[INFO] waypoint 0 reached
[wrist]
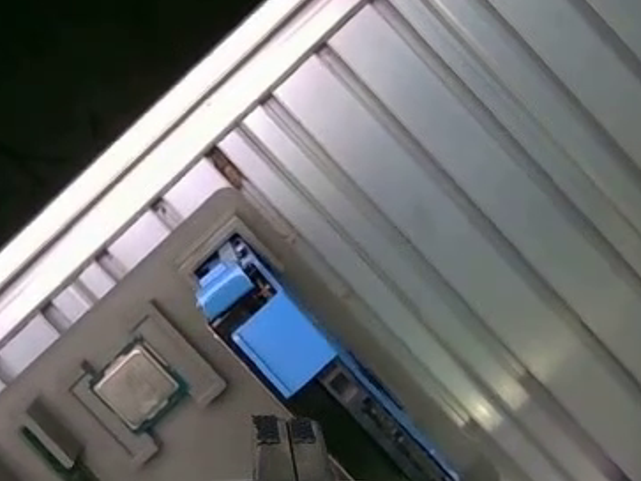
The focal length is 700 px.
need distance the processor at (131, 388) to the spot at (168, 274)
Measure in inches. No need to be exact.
2 in
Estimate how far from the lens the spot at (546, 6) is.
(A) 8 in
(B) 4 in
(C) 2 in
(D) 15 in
D
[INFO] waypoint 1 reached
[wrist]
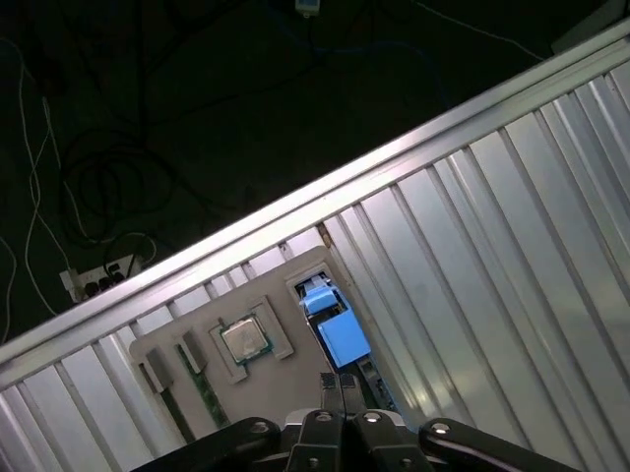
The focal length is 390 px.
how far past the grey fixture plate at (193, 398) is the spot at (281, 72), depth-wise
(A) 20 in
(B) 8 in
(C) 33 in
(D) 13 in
C
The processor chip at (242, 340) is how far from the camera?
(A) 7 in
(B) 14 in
B
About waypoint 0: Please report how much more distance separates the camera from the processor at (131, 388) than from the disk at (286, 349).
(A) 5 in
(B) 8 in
A
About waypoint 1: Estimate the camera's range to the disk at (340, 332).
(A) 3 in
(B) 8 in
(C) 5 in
B
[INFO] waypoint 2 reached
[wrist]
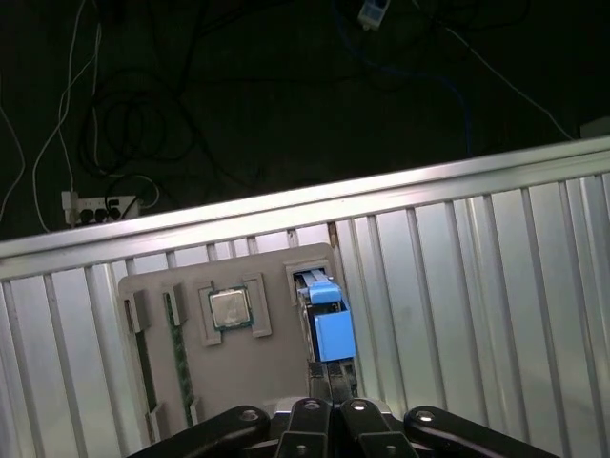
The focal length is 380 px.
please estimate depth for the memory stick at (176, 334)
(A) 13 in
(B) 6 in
A
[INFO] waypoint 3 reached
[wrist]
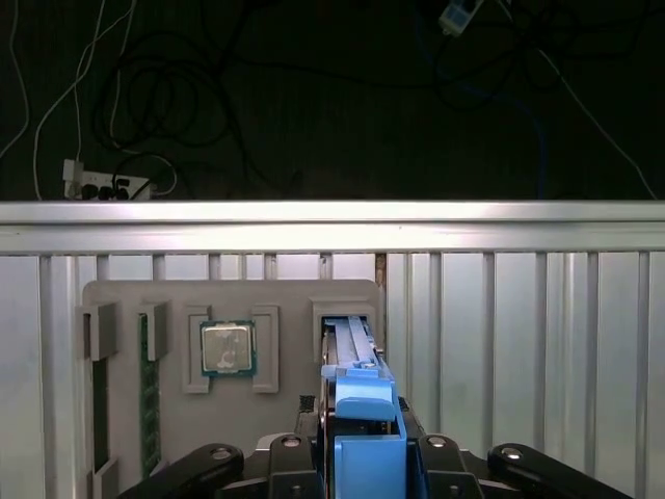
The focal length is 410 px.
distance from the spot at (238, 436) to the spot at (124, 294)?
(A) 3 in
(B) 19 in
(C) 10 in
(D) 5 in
D
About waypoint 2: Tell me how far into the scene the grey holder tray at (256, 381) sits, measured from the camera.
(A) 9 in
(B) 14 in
B
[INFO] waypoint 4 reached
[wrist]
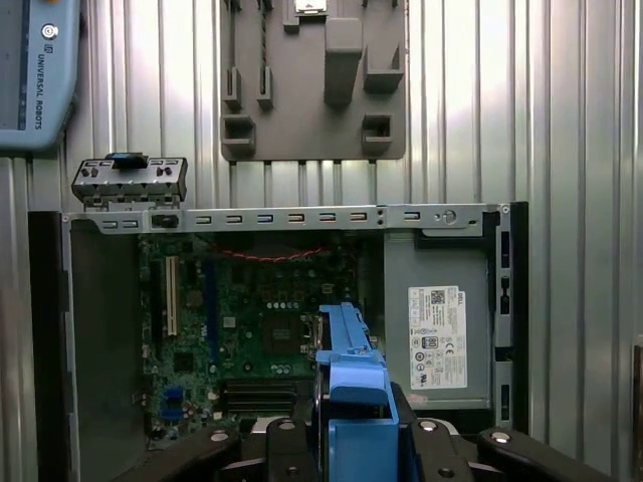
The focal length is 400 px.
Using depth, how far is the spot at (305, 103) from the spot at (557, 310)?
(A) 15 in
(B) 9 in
A
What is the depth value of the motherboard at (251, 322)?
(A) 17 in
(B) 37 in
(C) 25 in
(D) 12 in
A
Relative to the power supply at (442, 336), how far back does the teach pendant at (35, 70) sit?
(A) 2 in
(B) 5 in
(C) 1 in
B
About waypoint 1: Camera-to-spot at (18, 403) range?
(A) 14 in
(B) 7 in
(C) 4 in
A
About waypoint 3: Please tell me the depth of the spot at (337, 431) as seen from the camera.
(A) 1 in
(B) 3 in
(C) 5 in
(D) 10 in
C
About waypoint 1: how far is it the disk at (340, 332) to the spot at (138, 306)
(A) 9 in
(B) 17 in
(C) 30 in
A
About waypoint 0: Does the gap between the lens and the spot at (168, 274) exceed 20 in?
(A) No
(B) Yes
A
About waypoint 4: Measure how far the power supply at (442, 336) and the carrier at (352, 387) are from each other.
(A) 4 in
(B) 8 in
B
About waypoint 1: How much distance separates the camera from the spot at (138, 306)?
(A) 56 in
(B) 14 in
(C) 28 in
B
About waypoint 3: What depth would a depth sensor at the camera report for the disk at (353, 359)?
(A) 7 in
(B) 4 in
A
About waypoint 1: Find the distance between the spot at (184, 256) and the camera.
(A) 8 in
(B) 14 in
B
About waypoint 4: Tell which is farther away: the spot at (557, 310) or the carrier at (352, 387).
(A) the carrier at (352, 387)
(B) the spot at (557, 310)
B
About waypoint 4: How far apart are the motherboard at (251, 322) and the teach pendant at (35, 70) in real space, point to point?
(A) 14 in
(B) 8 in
A
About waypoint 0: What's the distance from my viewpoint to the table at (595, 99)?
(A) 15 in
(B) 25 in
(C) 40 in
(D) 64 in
A
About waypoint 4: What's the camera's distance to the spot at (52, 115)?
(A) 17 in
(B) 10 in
A
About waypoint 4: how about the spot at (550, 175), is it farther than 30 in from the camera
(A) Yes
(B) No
B
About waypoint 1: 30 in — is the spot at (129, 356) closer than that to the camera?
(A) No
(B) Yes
B
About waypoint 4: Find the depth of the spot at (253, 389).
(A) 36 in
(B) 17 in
B
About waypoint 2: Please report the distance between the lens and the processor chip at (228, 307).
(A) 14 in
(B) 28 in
A
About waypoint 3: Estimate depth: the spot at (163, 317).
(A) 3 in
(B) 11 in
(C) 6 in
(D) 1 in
B
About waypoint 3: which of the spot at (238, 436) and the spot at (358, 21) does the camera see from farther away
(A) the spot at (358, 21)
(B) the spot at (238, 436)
A
